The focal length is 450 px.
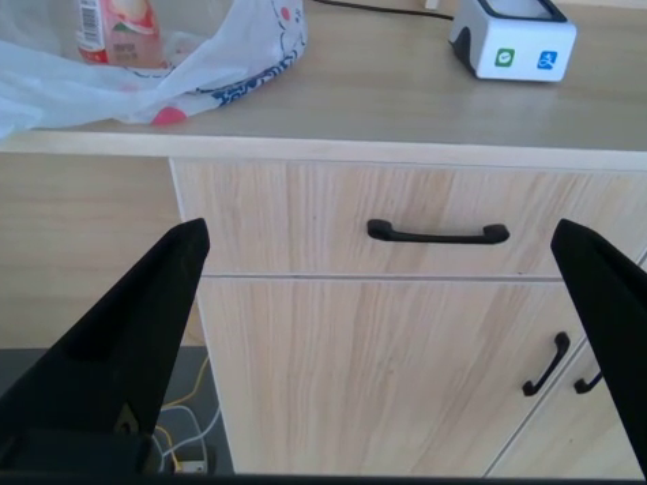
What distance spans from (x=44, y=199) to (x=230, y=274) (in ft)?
2.329

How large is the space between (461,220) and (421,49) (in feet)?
0.734

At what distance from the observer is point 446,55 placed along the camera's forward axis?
1.576 feet

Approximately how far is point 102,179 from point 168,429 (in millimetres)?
615

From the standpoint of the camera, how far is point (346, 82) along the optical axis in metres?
0.409

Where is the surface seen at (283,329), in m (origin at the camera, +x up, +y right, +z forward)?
(-0.091, -0.039, 0.470)

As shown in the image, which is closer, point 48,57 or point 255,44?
point 48,57

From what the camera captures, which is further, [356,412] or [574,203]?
[356,412]

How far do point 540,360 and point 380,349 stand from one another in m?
0.204

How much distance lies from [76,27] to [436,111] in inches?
11.33

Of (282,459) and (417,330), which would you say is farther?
(282,459)

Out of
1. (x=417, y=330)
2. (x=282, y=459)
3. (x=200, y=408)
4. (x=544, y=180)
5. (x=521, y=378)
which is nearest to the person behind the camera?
(x=544, y=180)

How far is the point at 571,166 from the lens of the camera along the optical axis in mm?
340

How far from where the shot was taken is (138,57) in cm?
37.9

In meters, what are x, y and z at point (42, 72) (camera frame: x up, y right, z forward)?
(0.109, -0.180, 0.301)

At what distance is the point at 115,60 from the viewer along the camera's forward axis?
14.48 inches

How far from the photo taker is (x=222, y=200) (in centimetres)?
35.7

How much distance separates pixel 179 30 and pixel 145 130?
0.612 ft

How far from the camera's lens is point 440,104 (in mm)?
382

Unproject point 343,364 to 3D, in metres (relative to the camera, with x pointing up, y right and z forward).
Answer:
(-0.143, 0.026, 0.519)

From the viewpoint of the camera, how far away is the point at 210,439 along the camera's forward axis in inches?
42.54

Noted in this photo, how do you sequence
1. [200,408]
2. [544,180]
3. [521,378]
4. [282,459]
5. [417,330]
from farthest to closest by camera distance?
[200,408]
[282,459]
[521,378]
[417,330]
[544,180]

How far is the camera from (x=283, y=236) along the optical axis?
384 mm
